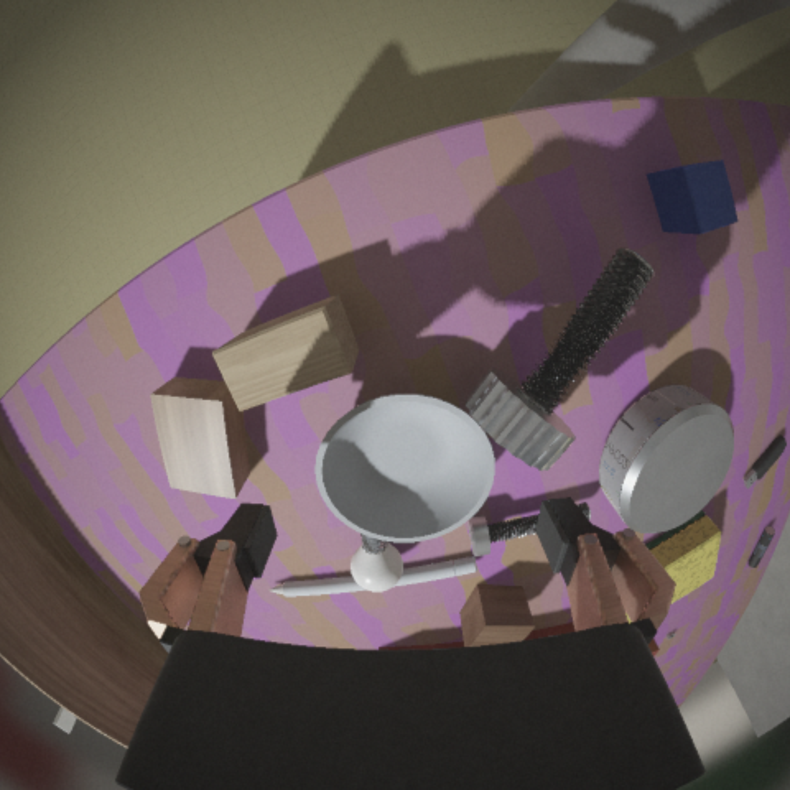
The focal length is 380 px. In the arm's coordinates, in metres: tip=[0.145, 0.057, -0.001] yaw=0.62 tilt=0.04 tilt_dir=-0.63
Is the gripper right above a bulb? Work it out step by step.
Bulb: pixel (376, 565)
Going straight down, the gripper lands at: (403, 445)
Gap right in the picture ≈ -0.017 m
Gap up in the picture ≈ -0.063 m
Picture right, in the arm's axes = (cos(yaw), sin(yaw)) = (cos(0.62), sin(0.62)) = (0.814, 0.581)
Picture up, in the arm's axes = (-sin(yaw), cos(yaw)) = (-0.581, 0.814)
Move = gap right * picture right + gap up * picture up = -0.017 * (0.814, 0.581) + (-0.063) * (-0.581, 0.814) = (0.023, -0.061) m
Target = tip + move = (0.145, 0.057) + (0.023, -0.061) = (0.168, -0.004) m
Distance to move = sqrt(0.023^2 + (-0.061)^2) = 0.065 m
Lined up (within 0.02 m)? 0.065 >= 0.02, so no
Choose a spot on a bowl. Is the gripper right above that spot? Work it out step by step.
Bowl: pixel (405, 468)
Going straight down, the gripper lands at: (403, 445)
Gap right in the picture ≈ 0.000 m
Gap up in the picture ≈ -0.014 m
Picture right, in the arm's axes = (cos(yaw), sin(yaw)) = (cos(0.62), sin(0.62)) = (0.814, 0.581)
Picture up, in the arm's axes = (-sin(yaw), cos(yaw)) = (-0.581, 0.814)
Move = gap right * picture right + gap up * picture up = 0.000 * (0.814, 0.581) + (-0.014) * (-0.581, 0.814) = (0.008, -0.011) m
Target = tip + move = (0.145, 0.057) + (0.008, -0.011) = (0.153, 0.046) m
Distance to move = sqrt(0.008^2 + (-0.011)^2) = 0.014 m
Lined up (within 0.02 m)? 0.014 < 0.02, so yes
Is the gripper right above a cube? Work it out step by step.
Cube: pixel (496, 616)
Going straight down, the gripper lands at: (403, 445)
Gap right in the picture ≈ 0.056 m
Gap up in the picture ≈ -0.118 m
Picture right, in the arm's axes = (cos(yaw), sin(yaw)) = (cos(0.62), sin(0.62)) = (0.814, 0.581)
Picture up, in the arm's axes = (-sin(yaw), cos(yaw)) = (-0.581, 0.814)
Move = gap right * picture right + gap up * picture up = 0.056 * (0.814, 0.581) + (-0.118) * (-0.581, 0.814) = (0.114, -0.064) m
Target = tip + move = (0.145, 0.057) + (0.114, -0.064) = (0.259, -0.007) m
Distance to move = sqrt(0.114^2 + (-0.064)^2) = 0.131 m
Lined up (within 0.02 m)? 0.131 >= 0.02, so no
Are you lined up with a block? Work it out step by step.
Block: pixel (288, 354)
Going straight down, the gripper lands at: (403, 445)
Gap right in the picture ≈ -0.042 m
Gap up in the picture ≈ 0.057 m
Picture right, in the arm's axes = (cos(yaw), sin(yaw)) = (cos(0.62), sin(0.62)) = (0.814, 0.581)
Picture up, in the arm's axes = (-sin(yaw), cos(yaw)) = (-0.581, 0.814)
Move = gap right * picture right + gap up * picture up = -0.042 * (0.814, 0.581) + 0.057 * (-0.581, 0.814) = (-0.067, 0.022) m
Target = tip + move = (0.145, 0.057) + (-0.067, 0.022) = (0.078, 0.079) m
Distance to move = sqrt((-0.067)^2 + 0.022^2) = 0.071 m
Lined up (within 0.02 m)? 0.071 >= 0.02, so no
